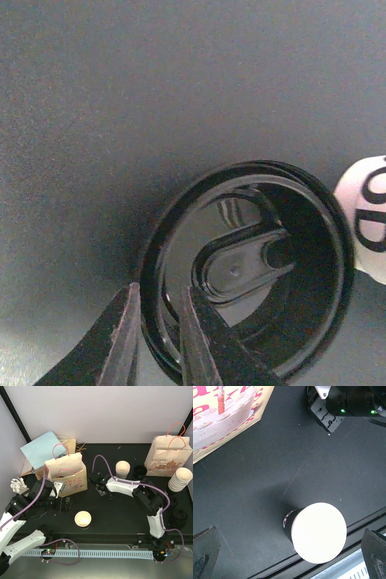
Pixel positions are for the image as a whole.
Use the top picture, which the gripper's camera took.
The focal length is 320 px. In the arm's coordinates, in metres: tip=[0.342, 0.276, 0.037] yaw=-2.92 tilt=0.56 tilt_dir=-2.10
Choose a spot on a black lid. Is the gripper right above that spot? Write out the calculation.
Black lid: at (251, 266)
Going straight down, the gripper lands at: (147, 291)
Error right in the image ≈ 0.051 m
Error up in the image ≈ 0.000 m
Image right, in the arm's axes = (cos(yaw), sin(yaw)) = (cos(-2.92), sin(-2.92)) = (-0.976, -0.220)
Image up, in the arm's axes = (-sin(yaw), cos(yaw)) = (0.220, -0.976)
Move = error right × image right + error up × image up = 0.051 × (-0.976, -0.220) + 0.000 × (0.220, -0.976) = (-0.050, -0.011) m
Target = tip + move = (0.342, 0.276) + (-0.050, -0.011) = (0.292, 0.265) m
Distance to move = √((-0.050)² + (-0.011)²) = 0.051 m
Lined up (within 0.02 m)? 0.051 ≥ 0.02, so no
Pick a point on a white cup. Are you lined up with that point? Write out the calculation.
White cup: at (379, 233)
Going straight down, the gripper lands at: (147, 291)
Error right in the image ≈ 0.098 m
Error up in the image ≈ 0.015 m
Image right, in the arm's axes = (cos(yaw), sin(yaw)) = (cos(-2.92), sin(-2.92)) = (-0.976, -0.220)
Image up, in the arm's axes = (-sin(yaw), cos(yaw)) = (0.220, -0.976)
Move = error right × image right + error up × image up = 0.098 × (-0.976, -0.220) + 0.015 × (0.220, -0.976) = (-0.092, -0.036) m
Target = tip + move = (0.342, 0.276) + (-0.092, -0.036) = (0.250, 0.240) m
Distance to move = √((-0.092)² + (-0.036)²) = 0.099 m
Lined up (within 0.02 m)? 0.099 ≥ 0.02, so no
